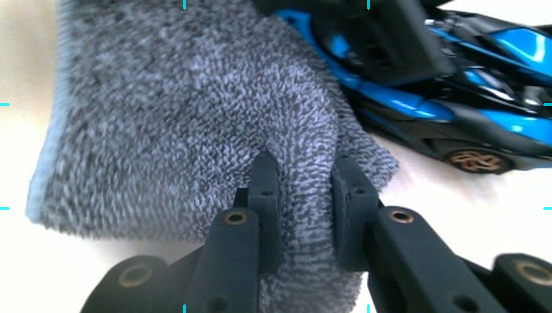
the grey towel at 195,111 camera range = 9 centimeters.
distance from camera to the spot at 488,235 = 12 centimeters.
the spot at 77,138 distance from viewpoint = 8 centimeters.
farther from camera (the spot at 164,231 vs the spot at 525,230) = The spot at 525,230.
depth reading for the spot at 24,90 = 13 centimeters.
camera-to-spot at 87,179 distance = 8 centimeters.
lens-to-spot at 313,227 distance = 8 centimeters.
